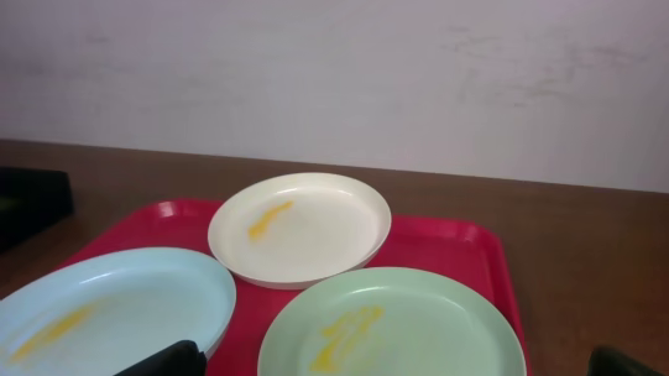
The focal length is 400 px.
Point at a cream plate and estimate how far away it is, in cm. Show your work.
Pixel: (301, 228)
Edge pixels: (221, 259), (382, 195)
Span in the image = √((382 − 221)² + (259 − 195)²) = 173 px
True span ≈ 18.4 cm
Depth = focal length × true span ÷ span in the image = 400 × 18.4 ÷ 173 = 42.5 cm
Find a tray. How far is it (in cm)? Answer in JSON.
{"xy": [464, 247], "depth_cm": 43.6}
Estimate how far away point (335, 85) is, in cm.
57.5
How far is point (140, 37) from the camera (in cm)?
57.6
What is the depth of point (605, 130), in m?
0.557
